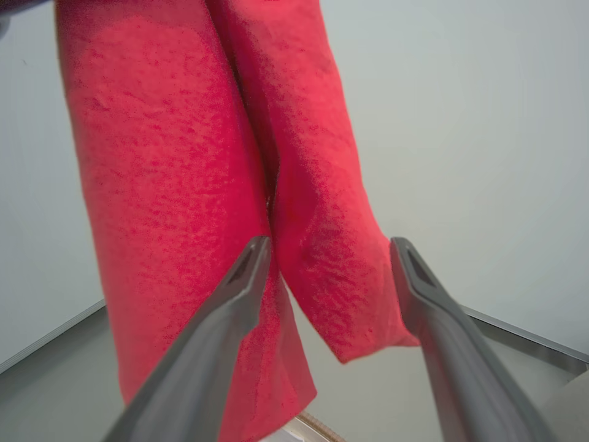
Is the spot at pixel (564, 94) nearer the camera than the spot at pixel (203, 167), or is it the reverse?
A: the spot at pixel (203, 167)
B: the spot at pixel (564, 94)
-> A
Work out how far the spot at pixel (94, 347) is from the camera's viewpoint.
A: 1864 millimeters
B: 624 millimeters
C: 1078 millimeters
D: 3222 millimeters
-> B
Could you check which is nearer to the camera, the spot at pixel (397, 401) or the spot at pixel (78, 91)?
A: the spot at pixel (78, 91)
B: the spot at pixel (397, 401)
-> A
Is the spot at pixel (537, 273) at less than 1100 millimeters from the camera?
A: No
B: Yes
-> B
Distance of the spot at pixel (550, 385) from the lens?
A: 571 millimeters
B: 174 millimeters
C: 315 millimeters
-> A
